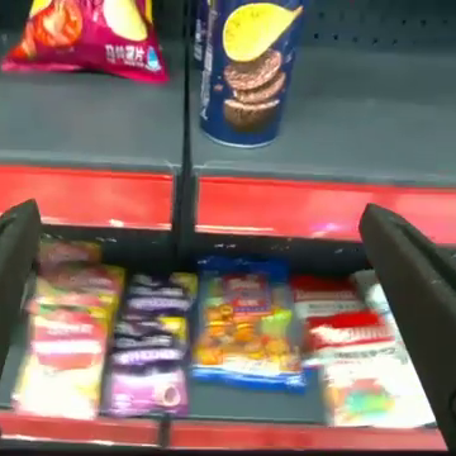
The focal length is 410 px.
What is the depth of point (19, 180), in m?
0.288
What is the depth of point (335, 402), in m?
0.587
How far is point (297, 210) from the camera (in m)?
0.288
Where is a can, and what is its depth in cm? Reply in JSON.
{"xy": [252, 27], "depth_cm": 26.3}
